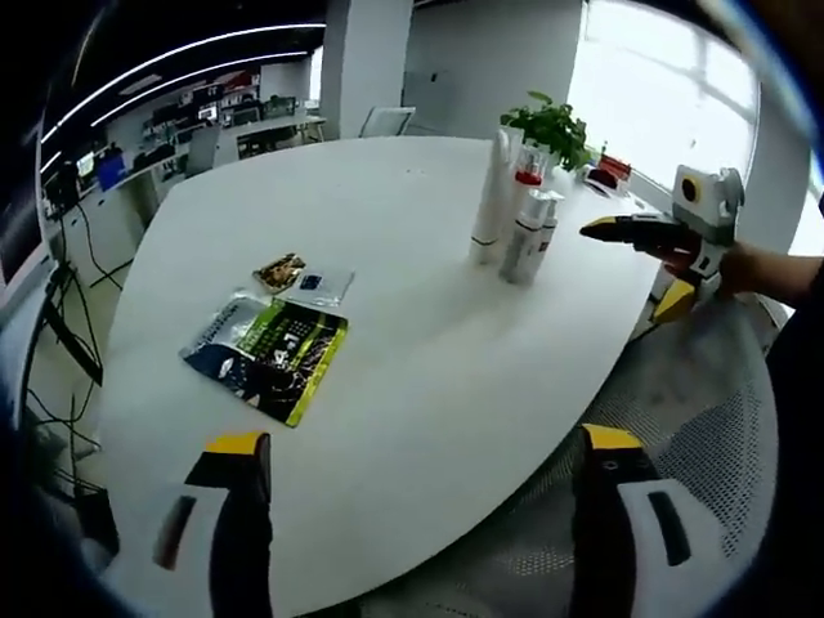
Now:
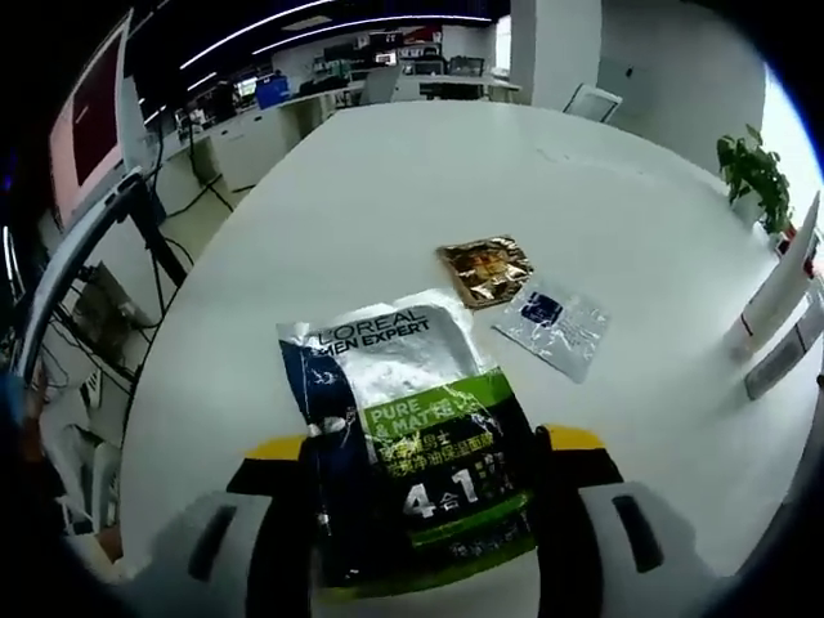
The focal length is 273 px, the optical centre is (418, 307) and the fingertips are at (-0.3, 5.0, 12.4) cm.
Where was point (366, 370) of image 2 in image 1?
[227, 336]
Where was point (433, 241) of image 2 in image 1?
[250, 268]
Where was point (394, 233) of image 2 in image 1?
[229, 271]
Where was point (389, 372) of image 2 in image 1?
[234, 332]
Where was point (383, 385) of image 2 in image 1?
[237, 337]
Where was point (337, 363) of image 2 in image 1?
[212, 343]
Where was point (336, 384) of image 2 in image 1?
[216, 350]
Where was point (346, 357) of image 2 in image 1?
[215, 338]
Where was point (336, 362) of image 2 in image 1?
[212, 343]
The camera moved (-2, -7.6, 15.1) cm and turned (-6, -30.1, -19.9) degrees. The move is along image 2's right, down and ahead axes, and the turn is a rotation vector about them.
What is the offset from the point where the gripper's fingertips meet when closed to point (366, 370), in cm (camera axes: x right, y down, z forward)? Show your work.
Match in image 1: (227, 336)
Lens distortion: too large to triangulate
Depth by eye ≈ 13.7 cm
Right of the camera = (x - centre x) × depth / focal length = (366 - 418) × 13.7 / 273 = -2.6 cm
Down from the camera = (y - centre y) × depth / focal length = (370 - 307) × 13.7 / 273 = 3.2 cm
From the fingertips = (right, down, depth) - fingertips = (-2.6, 3.2, 13.7) - (-0.3, 5.0, 12.4) = (-2.3, -1.8, 1.3) cm
Is that point where the fingertips would close? no
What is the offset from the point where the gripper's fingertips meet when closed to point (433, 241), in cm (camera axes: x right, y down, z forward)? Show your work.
Match in image 1: (250, 268)
Lens distortion: too large to triangulate
Depth by eye ≈ 21.4 cm
Right of the camera = (x - centre x) × depth / focal length = (433 - 418) × 21.4 / 273 = 1.2 cm
Down from the camera = (y - centre y) × depth / focal length = (241 - 307) × 21.4 / 273 = -5.2 cm
From the fingertips = (right, down, depth) - fingertips = (1.2, -5.2, 21.4) - (-0.3, 5.0, 12.4) = (1.5, -10.2, 9.0) cm
Is that point where the fingertips would close? no
